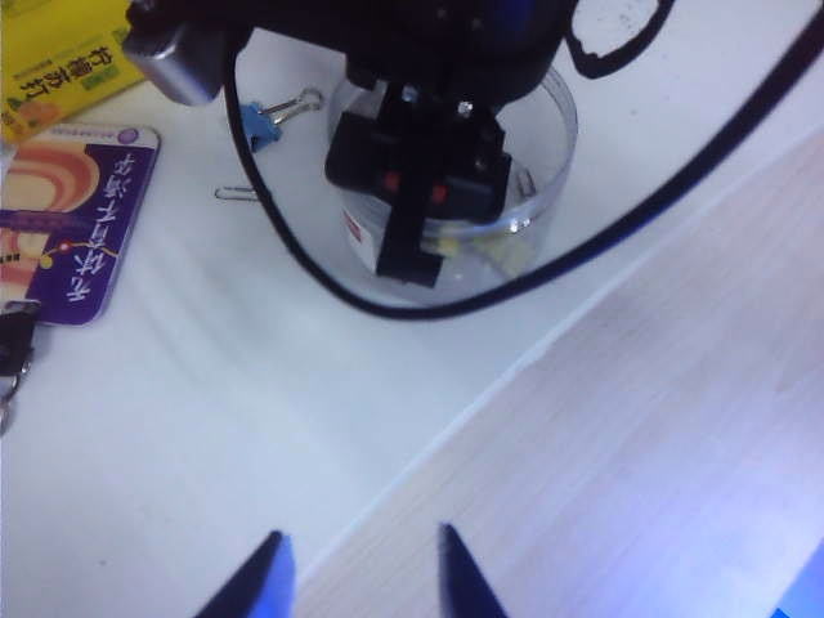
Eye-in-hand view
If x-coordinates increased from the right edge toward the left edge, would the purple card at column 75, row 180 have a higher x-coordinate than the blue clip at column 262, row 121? Yes.
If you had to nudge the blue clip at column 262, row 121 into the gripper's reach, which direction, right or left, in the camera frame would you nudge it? Right.
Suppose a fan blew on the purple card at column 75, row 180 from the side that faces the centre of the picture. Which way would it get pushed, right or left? Left.
